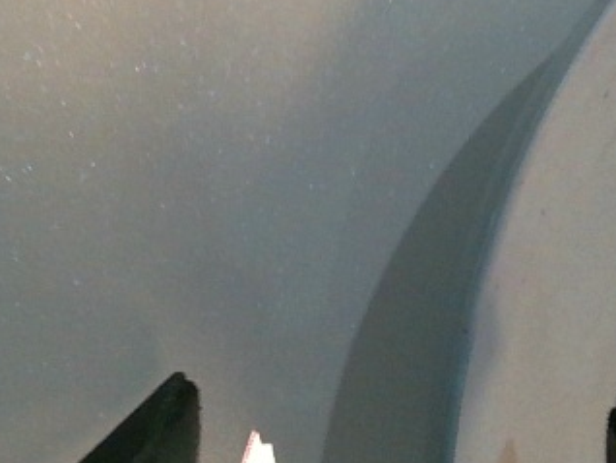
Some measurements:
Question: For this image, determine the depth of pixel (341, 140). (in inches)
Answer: 4.5 in or so.

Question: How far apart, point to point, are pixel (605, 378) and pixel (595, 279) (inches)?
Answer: approx 0.6 in

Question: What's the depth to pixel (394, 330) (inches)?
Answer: The depth is 4.6 in.

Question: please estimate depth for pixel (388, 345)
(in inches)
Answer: 4.6 in or so.

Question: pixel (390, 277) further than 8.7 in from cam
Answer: no

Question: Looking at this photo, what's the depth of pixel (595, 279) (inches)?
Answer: Somewhere near 4.8 in.

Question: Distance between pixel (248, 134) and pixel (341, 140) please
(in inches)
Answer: Around 0.5 in, point to point.

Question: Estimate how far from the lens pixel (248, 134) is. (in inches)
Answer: Its depth is about 4.4 in.

